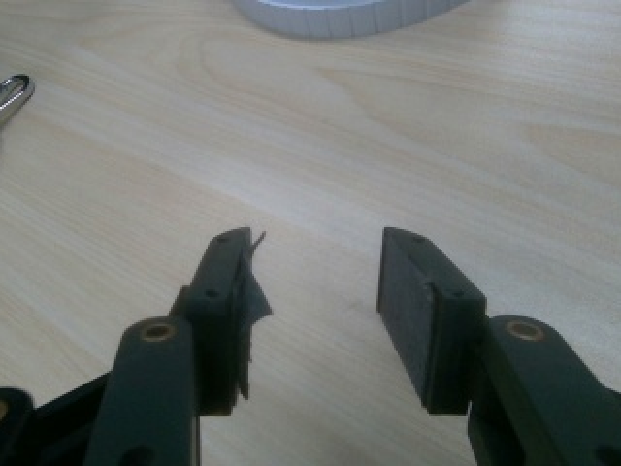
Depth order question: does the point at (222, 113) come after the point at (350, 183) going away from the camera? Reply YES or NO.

YES

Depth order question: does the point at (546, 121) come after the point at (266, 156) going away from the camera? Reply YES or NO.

NO

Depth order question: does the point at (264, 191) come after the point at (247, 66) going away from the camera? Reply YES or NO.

NO

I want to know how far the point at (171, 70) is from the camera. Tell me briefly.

21.2 cm, roughly.

